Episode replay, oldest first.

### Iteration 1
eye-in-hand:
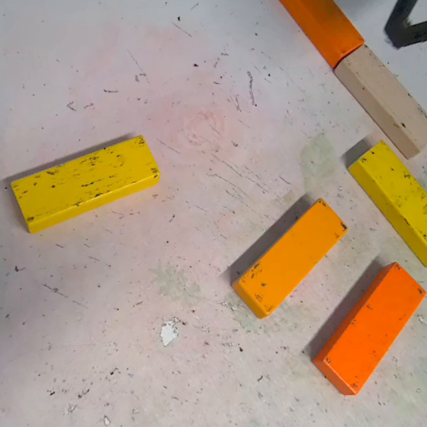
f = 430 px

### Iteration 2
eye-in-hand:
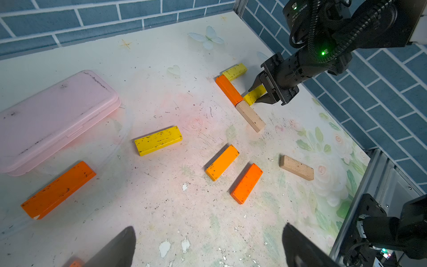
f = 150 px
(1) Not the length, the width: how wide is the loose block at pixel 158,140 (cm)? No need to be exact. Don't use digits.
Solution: Three centimetres
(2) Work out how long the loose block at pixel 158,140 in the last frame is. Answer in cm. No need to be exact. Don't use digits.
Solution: Nine centimetres
